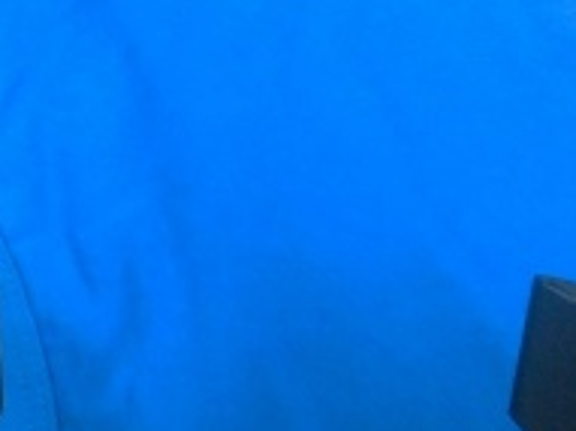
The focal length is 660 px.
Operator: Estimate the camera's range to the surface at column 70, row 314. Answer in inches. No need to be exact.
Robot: 6 inches
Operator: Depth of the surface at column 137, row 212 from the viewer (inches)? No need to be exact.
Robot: 6 inches
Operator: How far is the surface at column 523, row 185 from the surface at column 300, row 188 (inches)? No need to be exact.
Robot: 2 inches
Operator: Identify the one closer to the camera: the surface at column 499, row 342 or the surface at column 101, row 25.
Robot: The surface at column 499, row 342
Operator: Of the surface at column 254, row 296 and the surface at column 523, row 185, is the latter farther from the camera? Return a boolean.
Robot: True
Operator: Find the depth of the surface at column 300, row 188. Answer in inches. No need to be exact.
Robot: 7 inches
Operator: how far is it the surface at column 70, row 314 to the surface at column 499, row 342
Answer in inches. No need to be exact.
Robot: 4 inches
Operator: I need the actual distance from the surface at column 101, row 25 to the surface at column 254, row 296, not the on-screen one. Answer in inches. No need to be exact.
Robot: 4 inches
